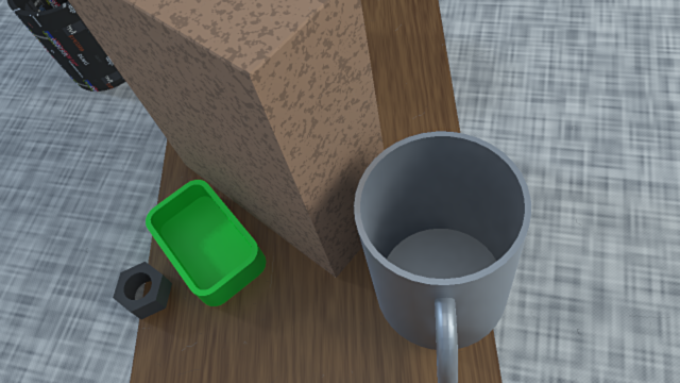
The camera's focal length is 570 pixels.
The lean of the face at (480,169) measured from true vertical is 0°.
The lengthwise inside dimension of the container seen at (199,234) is 3.1 inches.
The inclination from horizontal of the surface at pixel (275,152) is 90°.
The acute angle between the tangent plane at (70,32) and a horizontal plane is 89°.
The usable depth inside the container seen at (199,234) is 0.7 inches.
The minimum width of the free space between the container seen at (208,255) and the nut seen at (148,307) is 0.4 inches.
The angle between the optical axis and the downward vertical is 31°.
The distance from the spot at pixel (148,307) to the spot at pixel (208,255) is 2.1 inches.
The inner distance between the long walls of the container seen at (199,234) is 1.8 inches.
